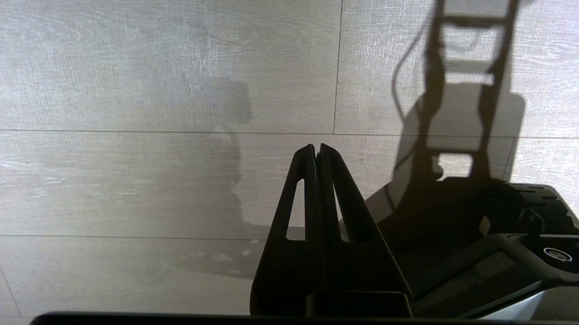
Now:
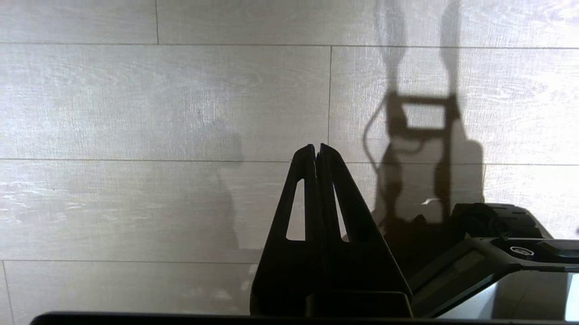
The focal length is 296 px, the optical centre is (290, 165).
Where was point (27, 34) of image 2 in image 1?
out of view
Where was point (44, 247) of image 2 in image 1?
[28, 222]
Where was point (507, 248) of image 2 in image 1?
[539, 251]
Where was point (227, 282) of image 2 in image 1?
[224, 257]
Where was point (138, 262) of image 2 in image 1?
[130, 237]
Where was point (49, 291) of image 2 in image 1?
[42, 264]
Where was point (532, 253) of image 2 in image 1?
[570, 259]
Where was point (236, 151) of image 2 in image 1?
[229, 122]
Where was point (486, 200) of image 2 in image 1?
[508, 177]
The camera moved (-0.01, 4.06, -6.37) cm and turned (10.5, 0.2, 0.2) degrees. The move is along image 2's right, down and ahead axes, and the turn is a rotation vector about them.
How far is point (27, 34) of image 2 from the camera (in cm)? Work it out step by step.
In image 1: out of view, so can't triangulate
Estimated depth ~ 48.3 cm
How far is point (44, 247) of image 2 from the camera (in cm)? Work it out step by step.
In image 1: (28, 222)
Lens distortion: small
Corrected for the turn = (28, 222) rotated by (-10.5, -0.2, -0.2) degrees = (12, 282)
Parallax in y = 282 - 247 = 35 px
Pixels from centre = 282 - 165 = 117 px
Depth = (focal length * move down - pixels from centre * move ahead) / parallax = (296 * 4.06 - 117 * (-6.37)) / 35 = (1201.76 - (-745.29)) / 35 = 1947.05 / 35 = 55.6 cm
